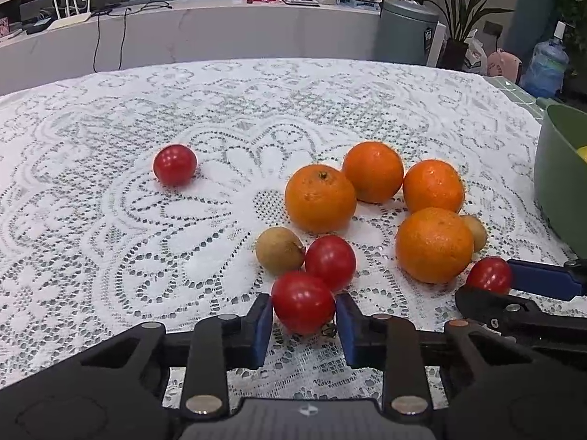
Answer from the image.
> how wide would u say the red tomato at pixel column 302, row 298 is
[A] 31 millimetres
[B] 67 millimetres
A
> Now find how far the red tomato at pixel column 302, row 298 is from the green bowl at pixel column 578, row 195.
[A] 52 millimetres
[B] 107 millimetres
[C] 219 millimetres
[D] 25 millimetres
C
